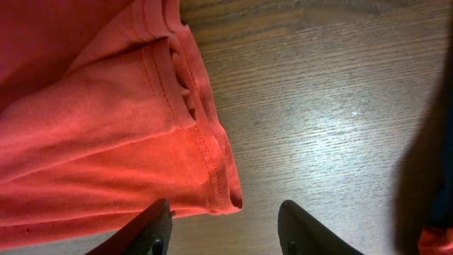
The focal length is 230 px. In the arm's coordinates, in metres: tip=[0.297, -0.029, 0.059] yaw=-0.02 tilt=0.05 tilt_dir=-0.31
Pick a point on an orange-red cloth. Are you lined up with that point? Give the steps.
Orange-red cloth: at (114, 140)
Going straight down, the gripper lands at: (219, 138)
Gap right in the image ≈ -0.069 m
Gap up in the image ≈ 0.000 m
Image right, in the arm's axes = (cos(yaw), sin(yaw)) = (cos(-0.02), sin(-0.02)) = (1.000, -0.020)
Image up, in the arm's axes = (-sin(yaw), cos(yaw)) = (0.020, 1.000)
Move = gap right × image right + gap up × image up = -0.069 × (1.000, -0.020) + 0.000 × (0.020, 1.000) = (-0.069, 0.001) m
Goal = tip + move = (0.297, -0.029) + (-0.069, 0.001) = (0.228, -0.028) m
Length of the move = √((-0.069)² + 0.001²) = 0.069 m
Lined up (within 0.02 m)? 0.069 ≥ 0.02, so no
